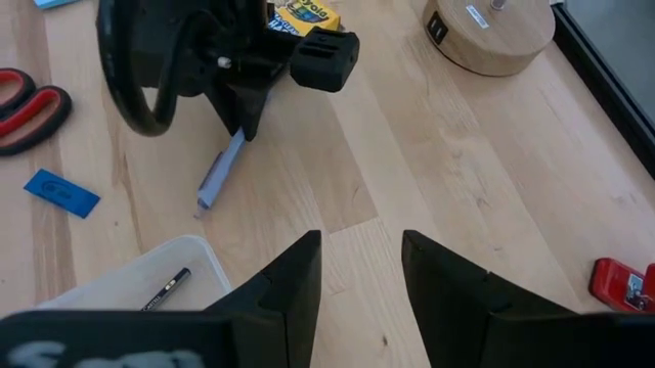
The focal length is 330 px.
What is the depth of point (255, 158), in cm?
29.0
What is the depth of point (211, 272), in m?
0.249
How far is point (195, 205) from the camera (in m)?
0.268
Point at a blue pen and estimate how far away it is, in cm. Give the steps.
Pixel: (218, 174)
Opposite edges: (195, 216), (241, 129)
Size in pixels = √((241 - 195)² + (216 - 129)²) = 98 px
Physical size ≈ 8.2 cm
Distance = focal length × physical size / size in pixels = 330 × 8.2 / 98 = 27.6 cm
